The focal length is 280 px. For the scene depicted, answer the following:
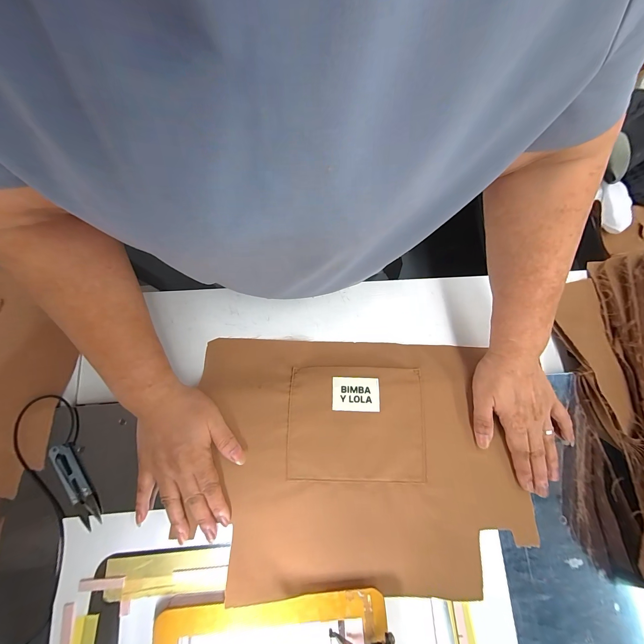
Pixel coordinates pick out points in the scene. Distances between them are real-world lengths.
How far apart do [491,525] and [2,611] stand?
84.7 cm

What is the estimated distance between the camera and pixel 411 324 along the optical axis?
0.41 meters

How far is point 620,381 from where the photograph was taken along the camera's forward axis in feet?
1.19

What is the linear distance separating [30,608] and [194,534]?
567 mm

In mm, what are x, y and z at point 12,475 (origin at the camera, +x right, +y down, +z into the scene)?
(-360, 179, 326)

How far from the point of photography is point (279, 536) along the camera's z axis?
31.1 cm

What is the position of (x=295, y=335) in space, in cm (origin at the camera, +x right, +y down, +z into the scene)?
(-3.8, 1.9, 39.4)

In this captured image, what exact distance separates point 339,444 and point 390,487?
7.8 centimetres

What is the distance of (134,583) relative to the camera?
30.5 cm

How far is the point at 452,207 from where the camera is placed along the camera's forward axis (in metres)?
0.21

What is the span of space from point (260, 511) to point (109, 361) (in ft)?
0.76

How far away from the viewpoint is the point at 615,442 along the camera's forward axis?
347 mm

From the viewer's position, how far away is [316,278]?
254 millimetres

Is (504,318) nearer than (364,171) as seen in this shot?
No

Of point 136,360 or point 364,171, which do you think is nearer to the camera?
point 364,171

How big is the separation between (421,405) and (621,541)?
0.937 ft

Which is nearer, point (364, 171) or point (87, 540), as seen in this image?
point (364, 171)

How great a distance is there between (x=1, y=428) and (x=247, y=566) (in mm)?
334

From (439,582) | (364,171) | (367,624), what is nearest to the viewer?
(364,171)

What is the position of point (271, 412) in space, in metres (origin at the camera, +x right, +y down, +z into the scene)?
(-0.063, 0.114, 0.350)

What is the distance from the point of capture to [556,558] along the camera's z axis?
12.77 inches

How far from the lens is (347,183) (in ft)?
0.48

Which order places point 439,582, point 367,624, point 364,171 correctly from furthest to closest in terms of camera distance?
point 439,582, point 367,624, point 364,171
